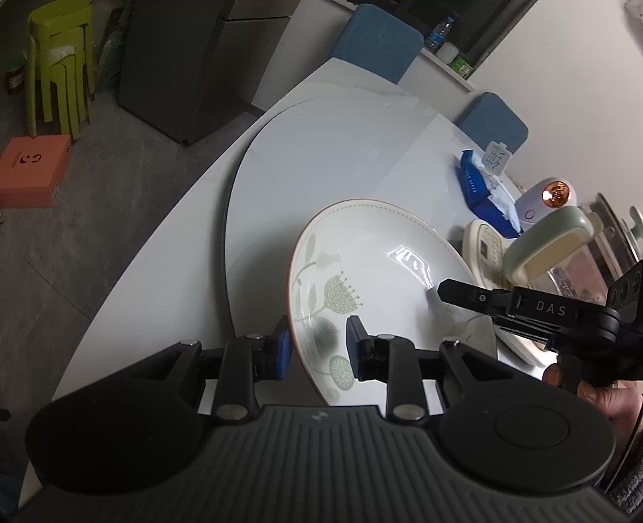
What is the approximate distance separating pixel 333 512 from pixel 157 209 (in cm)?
125.6

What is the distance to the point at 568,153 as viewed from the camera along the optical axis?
1.25 m

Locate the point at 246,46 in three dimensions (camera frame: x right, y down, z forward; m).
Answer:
(-0.327, -0.903, 1.066)

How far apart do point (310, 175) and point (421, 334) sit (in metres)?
0.20

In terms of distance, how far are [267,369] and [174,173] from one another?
132.9 cm

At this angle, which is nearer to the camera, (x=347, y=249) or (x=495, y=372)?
(x=495, y=372)

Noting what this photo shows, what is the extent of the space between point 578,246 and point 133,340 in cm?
41.7

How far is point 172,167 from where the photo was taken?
121.4 cm

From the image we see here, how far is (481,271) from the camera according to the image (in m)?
0.32

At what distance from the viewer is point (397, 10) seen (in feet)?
3.74

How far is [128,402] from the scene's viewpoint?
5.5cm

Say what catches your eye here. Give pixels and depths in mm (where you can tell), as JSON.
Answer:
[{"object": "blue tissue pack", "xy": [482, 188], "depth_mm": 483}, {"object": "orange box", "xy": [34, 169]}, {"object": "white deep plate", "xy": [382, 262], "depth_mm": 230}, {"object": "round glass turntable", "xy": [321, 153]}]

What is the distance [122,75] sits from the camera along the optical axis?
42.04 inches

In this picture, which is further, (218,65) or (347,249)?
(218,65)

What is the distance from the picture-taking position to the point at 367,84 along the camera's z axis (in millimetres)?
663

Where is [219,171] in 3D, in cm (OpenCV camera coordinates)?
(-10.4, -8.3, 28.9)

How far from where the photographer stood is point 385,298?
8.71 inches

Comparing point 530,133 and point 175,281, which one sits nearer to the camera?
point 175,281
